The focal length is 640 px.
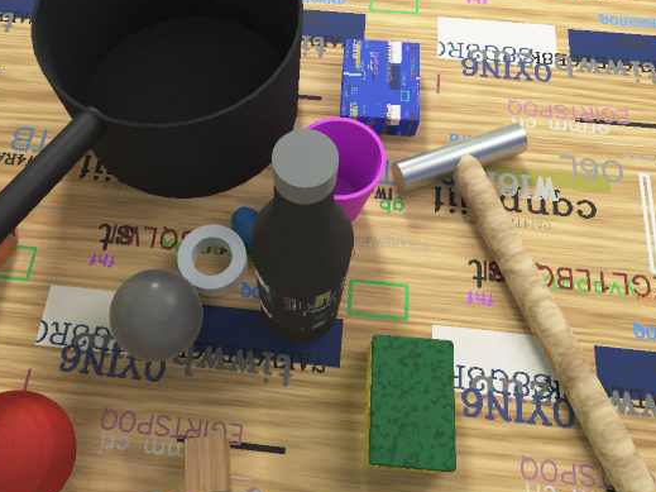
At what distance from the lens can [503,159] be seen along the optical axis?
0.556 m

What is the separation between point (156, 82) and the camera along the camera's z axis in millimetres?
564

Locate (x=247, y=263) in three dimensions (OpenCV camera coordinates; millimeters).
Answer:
(-64, 14, 502)

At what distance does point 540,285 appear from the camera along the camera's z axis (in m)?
0.488

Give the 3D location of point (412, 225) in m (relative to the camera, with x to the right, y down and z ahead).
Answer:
(0.069, -0.017, 0.529)

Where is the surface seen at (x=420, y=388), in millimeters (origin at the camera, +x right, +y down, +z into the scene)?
(62, 97, 443)

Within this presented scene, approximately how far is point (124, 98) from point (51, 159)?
0.176 m

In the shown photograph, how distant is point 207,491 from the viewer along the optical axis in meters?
0.411

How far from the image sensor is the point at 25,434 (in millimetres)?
386

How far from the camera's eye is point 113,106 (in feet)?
1.812

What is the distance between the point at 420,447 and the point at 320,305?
0.118 metres

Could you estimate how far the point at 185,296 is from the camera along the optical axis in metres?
0.438

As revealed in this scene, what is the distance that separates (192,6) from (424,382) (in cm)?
39.4

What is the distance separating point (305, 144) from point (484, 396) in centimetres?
27.8

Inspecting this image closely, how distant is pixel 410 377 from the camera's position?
1.462 ft

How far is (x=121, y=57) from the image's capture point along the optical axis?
22.53 inches

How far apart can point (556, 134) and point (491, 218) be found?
0.120 metres
